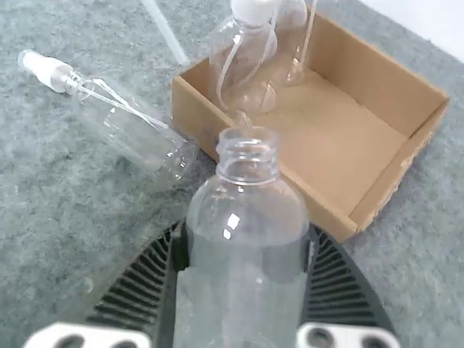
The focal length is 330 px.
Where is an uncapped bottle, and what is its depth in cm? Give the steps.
Location: (243, 206)
Endpoints: (187, 235), (306, 246)
Size in the image = sqrt((306 - 187)**2 + (246 - 235)**2) = 120 px
Actual size ~ 4.4 cm
Distance = focal length * actual size / size in the image = 330 * 4.4 / 120 = 12.1 cm
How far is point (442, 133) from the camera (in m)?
0.315
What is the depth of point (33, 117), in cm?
25.6
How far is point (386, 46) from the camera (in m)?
0.372
